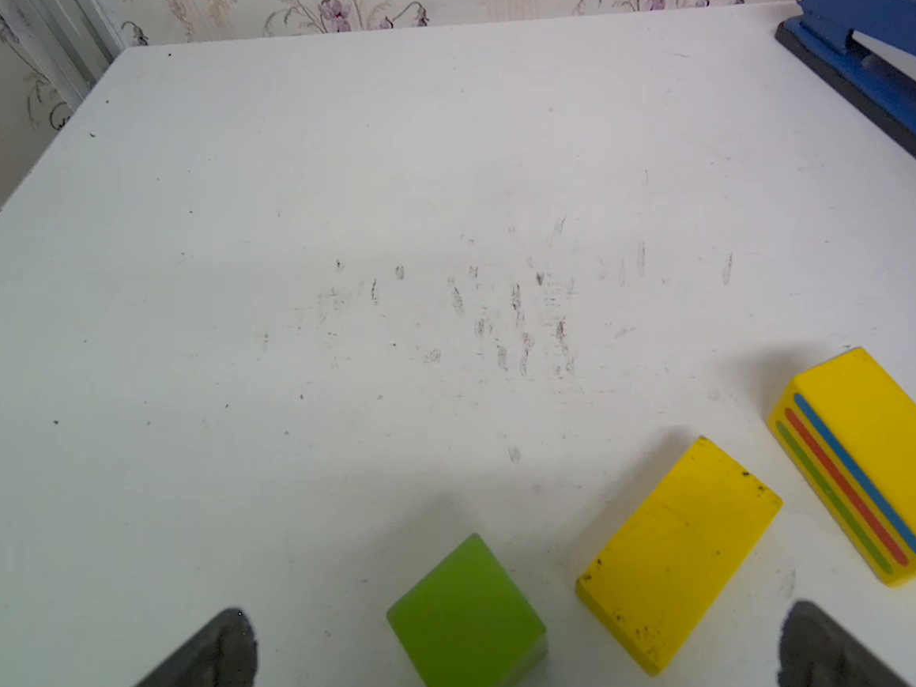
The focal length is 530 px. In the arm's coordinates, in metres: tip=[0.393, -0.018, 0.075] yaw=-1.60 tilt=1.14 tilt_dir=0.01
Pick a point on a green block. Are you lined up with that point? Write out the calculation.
Green block: at (468, 625)
Where the gripper would land if lowered straight down: (540, 679)
Gap right in the image ≈ -0.016 m
Gap up in the image ≈ 0.009 m
Image right, in the arm's axes = (cos(yaw), sin(yaw)) = (cos(-1.60), sin(-1.60)) = (-0.029, -1.000)
Image up, in the arm's axes = (-sin(yaw), cos(yaw)) = (1.000, -0.029)
Move = gap right × image right + gap up × image up = -0.016 × (-0.029, -1.000) + 0.009 × (1.000, -0.029) = (0.009, 0.016) m
Target = tip + move = (0.393, -0.018) + (0.009, 0.016) = (0.402, -0.002) m
Distance to move = √(0.009² + 0.016²) = 0.018 m
Lined up (within 0.02 m)? 0.018 < 0.02, so yes
